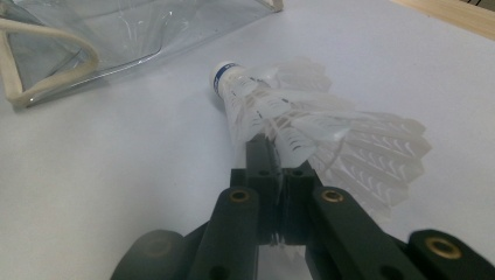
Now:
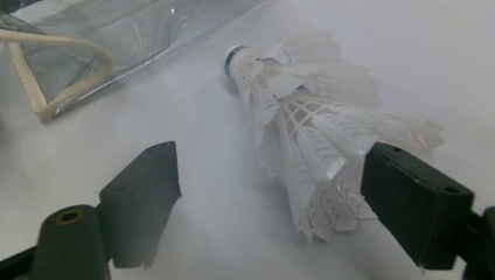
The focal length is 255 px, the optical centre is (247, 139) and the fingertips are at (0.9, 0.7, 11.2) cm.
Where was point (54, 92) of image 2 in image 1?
[32, 80]
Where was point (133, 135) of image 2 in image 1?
[109, 138]
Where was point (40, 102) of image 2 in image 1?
[15, 88]
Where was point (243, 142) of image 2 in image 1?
[221, 161]
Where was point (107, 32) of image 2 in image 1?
[96, 25]
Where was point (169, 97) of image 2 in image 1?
[153, 103]
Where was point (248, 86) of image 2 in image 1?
[237, 103]
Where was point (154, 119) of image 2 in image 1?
[134, 124]
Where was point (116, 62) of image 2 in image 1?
[102, 58]
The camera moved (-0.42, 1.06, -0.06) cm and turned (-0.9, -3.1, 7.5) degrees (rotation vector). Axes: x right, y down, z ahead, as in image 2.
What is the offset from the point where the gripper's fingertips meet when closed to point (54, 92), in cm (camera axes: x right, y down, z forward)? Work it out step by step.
Match in image 1: (32, 80)
Lens distortion: small
Corrected for the turn = (32, 80) rotated by (0.9, 3.1, -7.5) degrees = (48, 105)
Parallax in y = 105 − 92 = 13 px
Pixels from centre = 105 − 139 = -34 px
Depth = (focal length × move down − pixels from centre × move ahead) ÷ parallax = (255 × 1.06 − (-34) × (-0.06)) ÷ 13 = (270.3 − 2.04) ÷ 13 = 268.26 ÷ 13 = 20.6 cm
Right of the camera ≈ -15.8 cm
Down from the camera ≈ -3.8 cm
From the fingertips = (right, down, depth) − fingertips = (-15.8, -3.8, 20.6) − (0.9, 0.7, 11.2) = (-16.7, -4.5, 9.4) cm
If I closed now, would that point be between the fingertips? no
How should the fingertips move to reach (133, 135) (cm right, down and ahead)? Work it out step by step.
Match in image 1: (109, 138)
Lens distortion: small
Corrected for the turn = (109, 138) rotated by (0.9, 3.1, -7.5) degrees = (127, 151)
Parallax in y = 151 − 135 = 16 px
Pixels from centre = 151 − 139 = 12 px
Depth = (focal length × move down − pixels from centre × move ahead) ÷ parallax = (255 × 1.06 − 12 × (-0.06)) ÷ 16 = (270.3 − (-0.72)) ÷ 16 = 271.02 ÷ 16 = 16.9 cm
Right of the camera = (x − centre x) × depth ÷ focal length = (133 − 247) × 16.9 ÷ 255 = -7.6 cm
Down from the camera = (y − centre y) × depth ÷ focal length = (135 − 139) × 16.9 ÷ 255 = -0.3 cm
From the fingertips = (right, down, depth) − fingertips = (-7.6, -0.3, 16.9) − (0.9, 0.7, 11.2) = (-8.5, -1.0, 5.7) cm
If I closed now, would that point be between the fingertips? no
